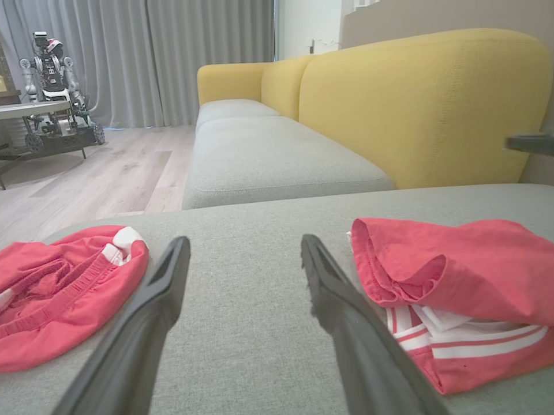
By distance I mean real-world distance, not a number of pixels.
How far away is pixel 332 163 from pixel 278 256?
50.8cm

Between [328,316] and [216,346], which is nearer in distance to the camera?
[328,316]

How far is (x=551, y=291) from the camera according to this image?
9.52 inches

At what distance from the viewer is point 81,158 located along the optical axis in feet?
7.162

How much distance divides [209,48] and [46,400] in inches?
151.40

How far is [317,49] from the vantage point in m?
2.185

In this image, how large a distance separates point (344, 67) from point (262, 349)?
1.137m

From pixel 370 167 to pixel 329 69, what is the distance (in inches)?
26.01

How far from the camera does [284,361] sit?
22.7 cm

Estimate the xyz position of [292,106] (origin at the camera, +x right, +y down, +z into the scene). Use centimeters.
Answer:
(8.9, -61.7, 176.6)

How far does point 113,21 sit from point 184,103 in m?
1.159

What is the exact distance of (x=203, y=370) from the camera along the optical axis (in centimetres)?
21.6

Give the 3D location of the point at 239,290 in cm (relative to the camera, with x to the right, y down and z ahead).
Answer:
(-4.0, 8.8, 29.5)

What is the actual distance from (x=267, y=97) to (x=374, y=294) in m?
2.444

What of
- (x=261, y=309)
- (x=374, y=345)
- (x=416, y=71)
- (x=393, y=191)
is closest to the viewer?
(x=374, y=345)

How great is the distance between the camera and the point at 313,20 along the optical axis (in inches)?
86.48

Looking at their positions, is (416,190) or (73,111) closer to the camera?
(416,190)

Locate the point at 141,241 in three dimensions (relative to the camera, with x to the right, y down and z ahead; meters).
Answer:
(-0.152, 0.038, 0.301)

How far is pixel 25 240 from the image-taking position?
105.1 centimetres

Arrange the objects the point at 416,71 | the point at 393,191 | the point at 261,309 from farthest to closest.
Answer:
the point at 416,71, the point at 393,191, the point at 261,309

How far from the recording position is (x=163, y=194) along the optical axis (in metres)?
1.491

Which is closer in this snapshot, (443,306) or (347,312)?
(347,312)

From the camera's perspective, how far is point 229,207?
0.501m
